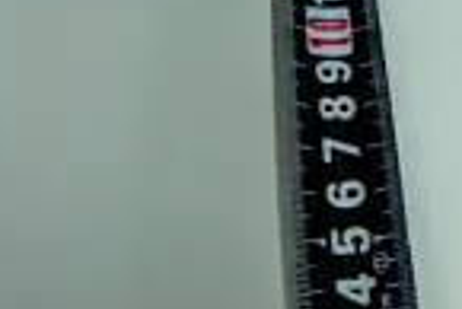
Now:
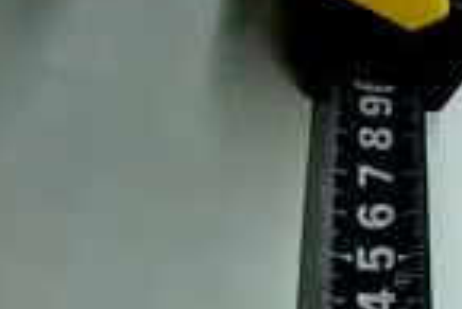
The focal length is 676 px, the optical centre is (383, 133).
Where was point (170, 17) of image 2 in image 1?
out of view
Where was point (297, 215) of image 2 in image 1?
out of view
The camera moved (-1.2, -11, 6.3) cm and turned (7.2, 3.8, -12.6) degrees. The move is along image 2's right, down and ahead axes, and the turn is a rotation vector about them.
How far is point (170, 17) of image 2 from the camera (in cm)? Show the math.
Same point in image 1: out of view, so can't triangulate
Estimated depth ≈ 17.7 cm
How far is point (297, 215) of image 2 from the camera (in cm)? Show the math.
Same point in image 1: out of view, so can't triangulate
Estimated depth ≈ 15.4 cm
